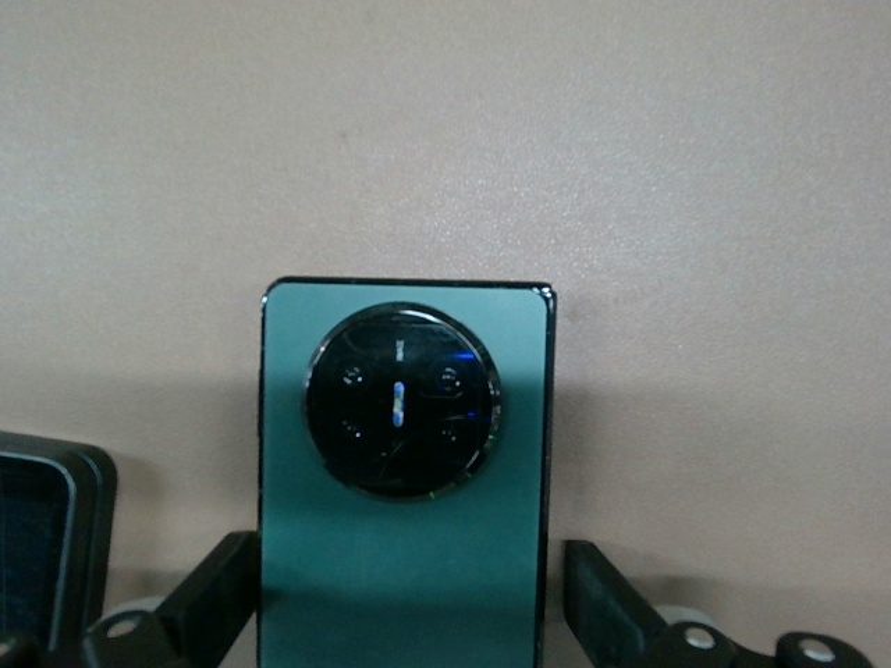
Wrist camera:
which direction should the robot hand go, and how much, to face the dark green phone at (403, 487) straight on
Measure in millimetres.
0 mm left and 32 mm up.
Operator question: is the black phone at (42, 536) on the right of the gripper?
No.
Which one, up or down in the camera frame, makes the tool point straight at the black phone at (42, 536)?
Up.
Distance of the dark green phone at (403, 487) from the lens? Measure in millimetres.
Roughly 124 mm.
